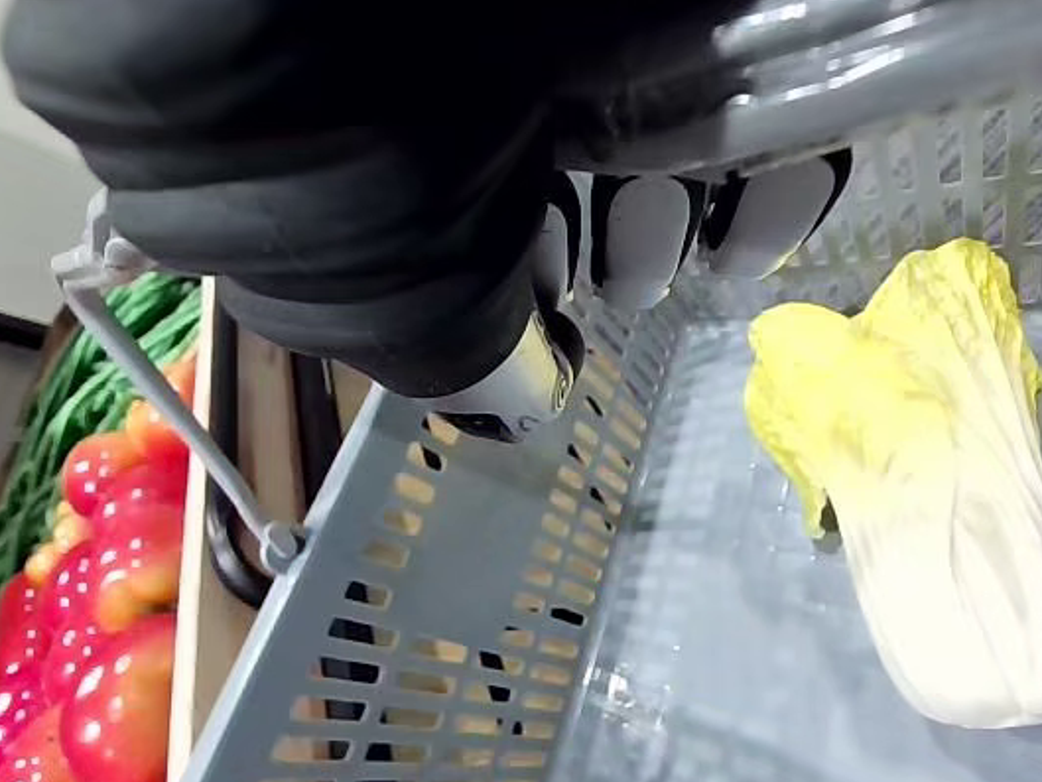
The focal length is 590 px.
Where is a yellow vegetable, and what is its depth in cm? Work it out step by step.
Location: (893, 414)
Endpoints: (867, 310), (1005, 725)
Apparent size = √((1005 - 867)² + (725 - 310)²) = 437 px
Physical size ≈ 15.7 cm
Distance from the camera = focal length × physical size / apparent size = 590 × 15.7 / 437 = 21.2 cm
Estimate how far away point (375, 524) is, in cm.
22.2
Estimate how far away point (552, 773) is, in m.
0.289
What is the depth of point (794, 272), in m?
0.304
